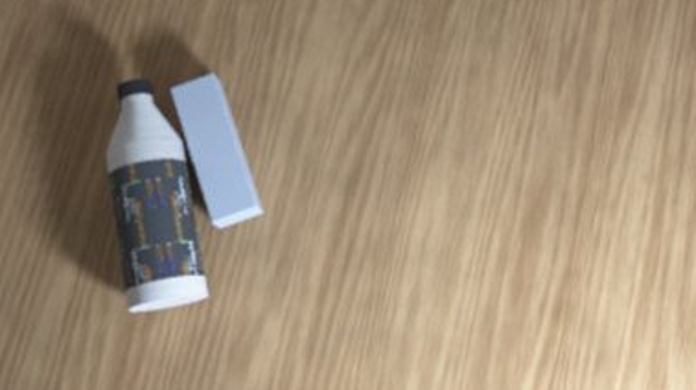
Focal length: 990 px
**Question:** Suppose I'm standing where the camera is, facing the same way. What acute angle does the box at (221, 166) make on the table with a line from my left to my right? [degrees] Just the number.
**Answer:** 71

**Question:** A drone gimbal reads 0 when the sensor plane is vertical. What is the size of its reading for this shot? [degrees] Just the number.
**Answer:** 79

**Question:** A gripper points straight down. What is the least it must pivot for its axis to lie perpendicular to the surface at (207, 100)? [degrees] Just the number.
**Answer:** 0

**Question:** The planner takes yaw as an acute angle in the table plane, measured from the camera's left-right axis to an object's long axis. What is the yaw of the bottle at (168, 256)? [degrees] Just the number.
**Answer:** 78

